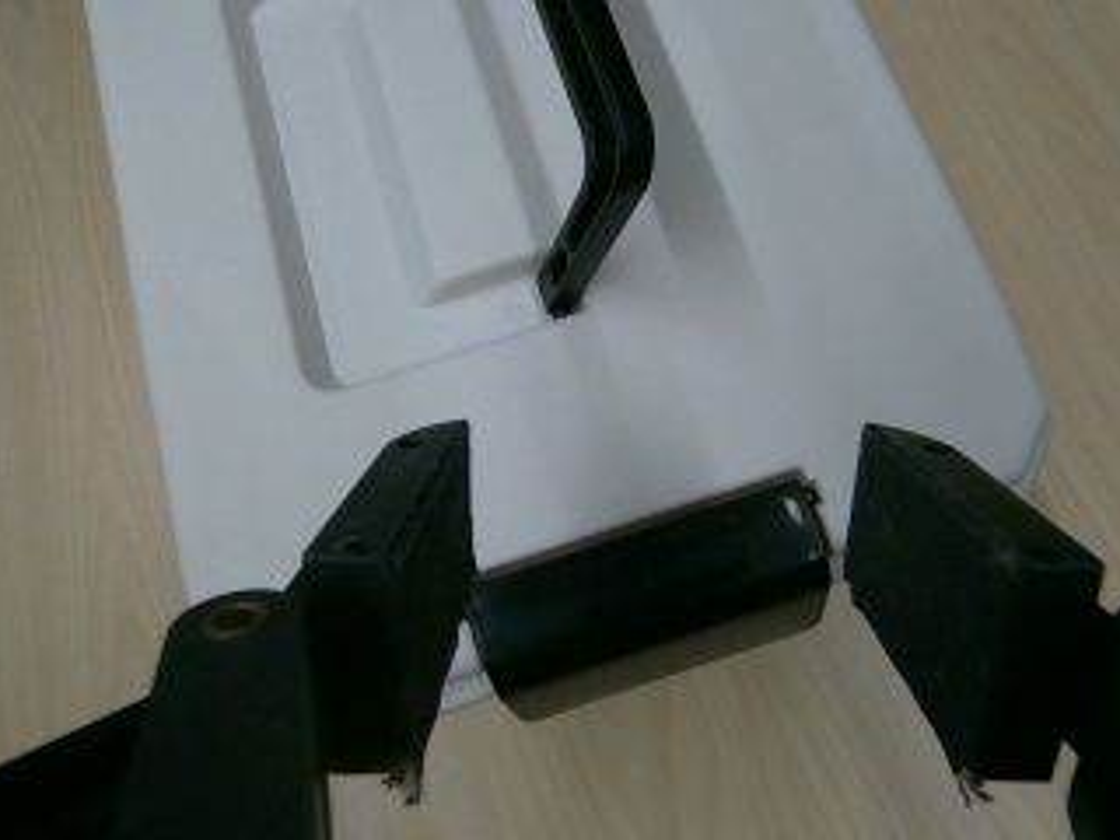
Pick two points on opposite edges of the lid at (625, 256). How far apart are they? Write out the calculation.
Physical span ≈ 17.5 cm
Endpoints: (137, 301), (963, 225)
Span in pixels = √((963 - 137)² + (301 - 225)²) = 829 px
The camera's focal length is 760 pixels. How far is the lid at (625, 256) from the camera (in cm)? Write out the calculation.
Depth = focal length · physical span / span in pixels = 760 · 17.5 / 829 = 16.0 cm
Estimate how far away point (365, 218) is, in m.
0.170
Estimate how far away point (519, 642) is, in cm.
14.0
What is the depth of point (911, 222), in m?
0.159
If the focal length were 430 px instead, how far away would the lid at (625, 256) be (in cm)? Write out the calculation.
Depth = focal length · physical span / span in pixels = 430 · 17.5 / 829 = 9.1 cm
